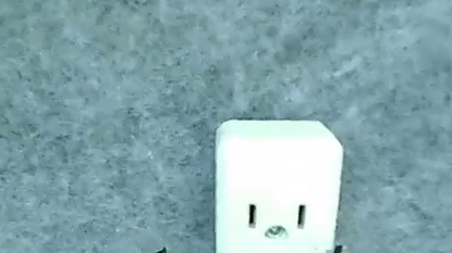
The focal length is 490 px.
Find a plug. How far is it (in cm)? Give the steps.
Pixel: (278, 165)
Opposite edges: (216, 226), (334, 226)
Apparent size = 334 - 216 = 118 px
True size: about 2.8 cm
Distance = focal length * true size / apparent size = 490 * 2.8 / 118 = 11.6 cm
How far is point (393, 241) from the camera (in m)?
0.145
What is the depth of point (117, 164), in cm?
13.6
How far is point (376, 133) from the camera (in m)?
0.132
